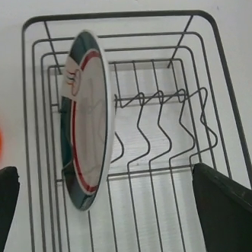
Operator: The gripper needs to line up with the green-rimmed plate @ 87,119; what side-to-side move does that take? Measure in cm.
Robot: My estimate is 2.7 cm left.
